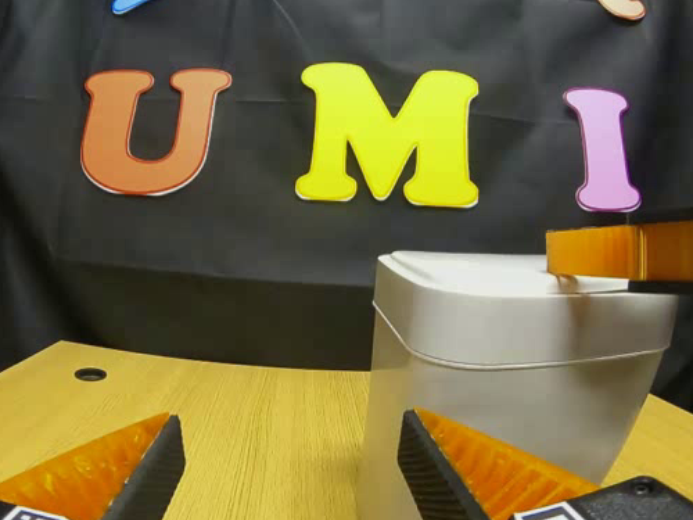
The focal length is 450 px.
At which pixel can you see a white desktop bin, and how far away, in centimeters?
(510, 380), 21.5 centimeters

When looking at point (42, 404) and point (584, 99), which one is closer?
point (42, 404)

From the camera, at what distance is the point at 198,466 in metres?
0.39

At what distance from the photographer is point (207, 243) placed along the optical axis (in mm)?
751

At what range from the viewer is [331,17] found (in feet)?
2.46

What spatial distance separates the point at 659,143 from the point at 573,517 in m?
0.99

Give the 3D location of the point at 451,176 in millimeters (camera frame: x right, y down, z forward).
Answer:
(189, -165, 763)

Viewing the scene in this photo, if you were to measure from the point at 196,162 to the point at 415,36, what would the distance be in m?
0.51

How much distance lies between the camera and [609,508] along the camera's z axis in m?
0.07

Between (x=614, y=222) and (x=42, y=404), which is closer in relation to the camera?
(x=42, y=404)

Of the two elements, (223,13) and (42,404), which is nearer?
(42,404)

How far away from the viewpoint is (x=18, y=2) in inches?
24.07

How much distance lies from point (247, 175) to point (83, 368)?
1.535 ft

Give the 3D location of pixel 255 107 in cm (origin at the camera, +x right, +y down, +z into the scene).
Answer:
(-16.2, -31.7, 75.4)

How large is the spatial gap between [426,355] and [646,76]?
971 mm

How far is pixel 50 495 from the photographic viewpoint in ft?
0.25

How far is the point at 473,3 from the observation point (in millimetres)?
752

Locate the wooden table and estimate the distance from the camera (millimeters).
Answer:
(247, 477), 384 millimeters

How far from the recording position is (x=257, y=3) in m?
0.74
